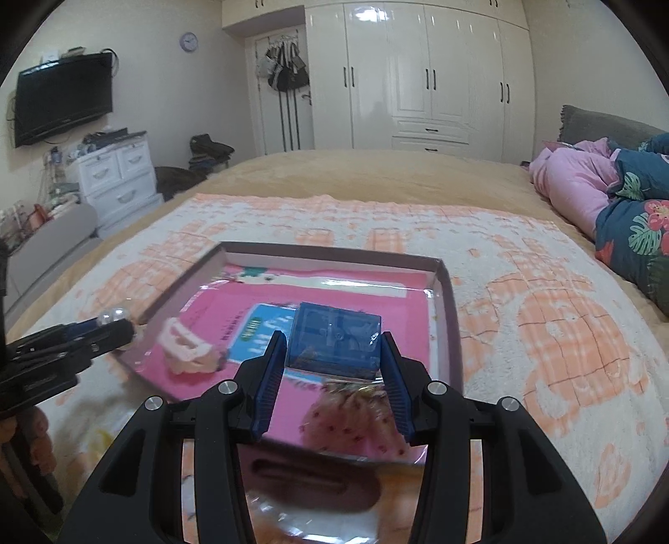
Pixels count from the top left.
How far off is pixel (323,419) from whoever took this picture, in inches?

Approx. 5.9 in

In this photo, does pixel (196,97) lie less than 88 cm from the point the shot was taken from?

No

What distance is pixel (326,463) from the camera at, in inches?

Approx. 4.9 in

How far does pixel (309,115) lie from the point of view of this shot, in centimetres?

Approx. 265.4 cm

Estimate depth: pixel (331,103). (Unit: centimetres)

Approx. 213.1 cm

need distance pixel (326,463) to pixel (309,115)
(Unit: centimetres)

Approx. 325.2 cm

